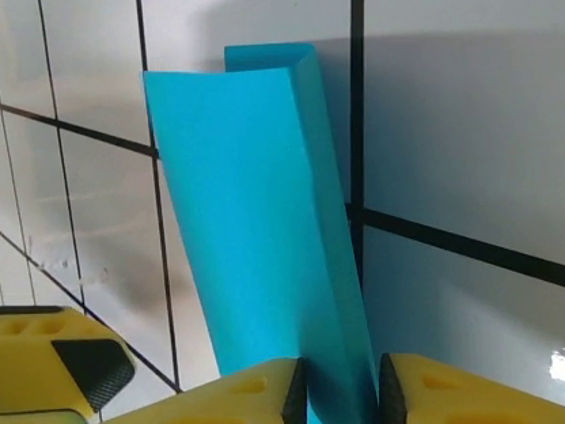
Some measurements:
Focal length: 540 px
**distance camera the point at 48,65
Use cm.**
About 26.4 centimeters from the camera.

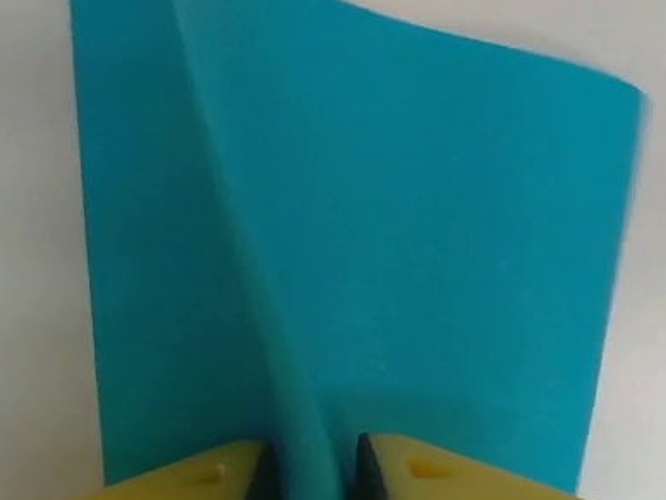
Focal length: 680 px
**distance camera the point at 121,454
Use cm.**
About 8.8 centimeters from the camera.

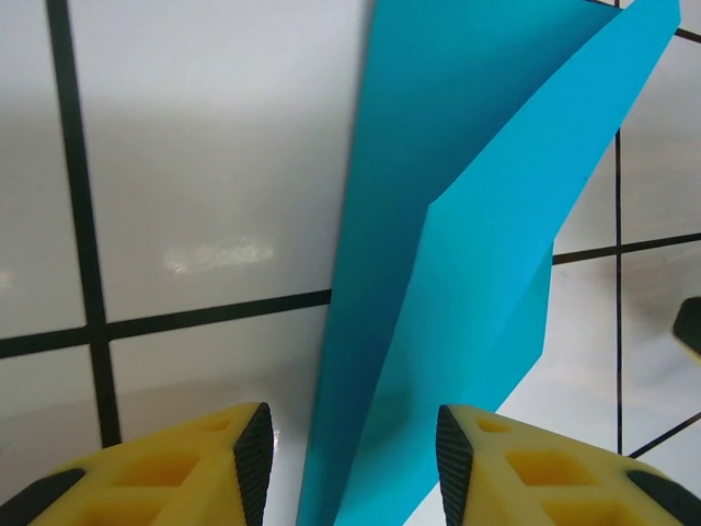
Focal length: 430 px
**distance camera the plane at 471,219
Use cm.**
About 9.3 centimeters from the camera.

